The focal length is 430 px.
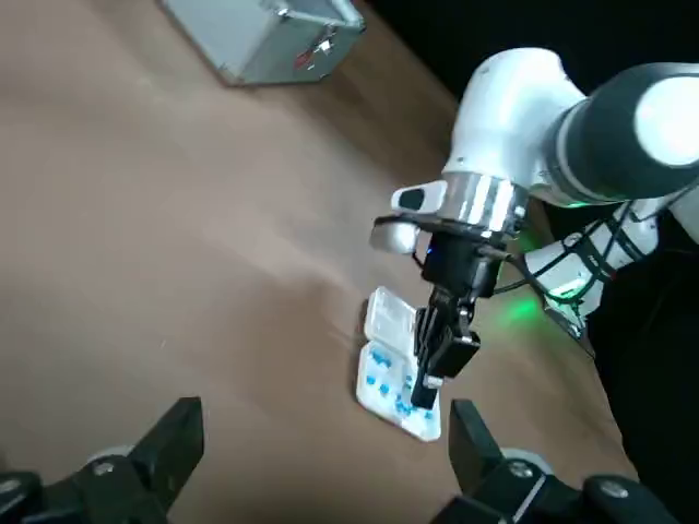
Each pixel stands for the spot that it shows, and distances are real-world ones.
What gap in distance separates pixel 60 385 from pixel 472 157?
0.345 meters

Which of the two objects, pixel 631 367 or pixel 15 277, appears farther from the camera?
pixel 631 367

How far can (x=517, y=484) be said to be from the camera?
9.1 centimetres

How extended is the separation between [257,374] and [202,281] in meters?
0.093

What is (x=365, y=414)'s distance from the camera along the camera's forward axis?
16.27 inches

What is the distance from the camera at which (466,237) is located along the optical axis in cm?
35.8

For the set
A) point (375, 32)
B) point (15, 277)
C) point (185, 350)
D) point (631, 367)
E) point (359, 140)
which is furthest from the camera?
point (375, 32)

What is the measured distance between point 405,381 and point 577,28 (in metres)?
1.177

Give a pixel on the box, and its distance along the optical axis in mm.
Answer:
[389,370], 445 mm

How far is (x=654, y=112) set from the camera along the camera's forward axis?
10.66 inches

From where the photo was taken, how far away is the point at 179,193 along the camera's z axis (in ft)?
1.303

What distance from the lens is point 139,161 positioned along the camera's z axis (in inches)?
15.16

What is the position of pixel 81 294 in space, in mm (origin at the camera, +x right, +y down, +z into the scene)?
(-187, 18, 292)

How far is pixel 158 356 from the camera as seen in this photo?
0.306m

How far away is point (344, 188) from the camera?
0.610 meters

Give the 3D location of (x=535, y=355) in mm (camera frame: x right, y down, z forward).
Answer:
(333, 158, 762)

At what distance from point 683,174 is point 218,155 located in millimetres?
412

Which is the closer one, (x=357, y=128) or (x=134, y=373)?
(x=134, y=373)
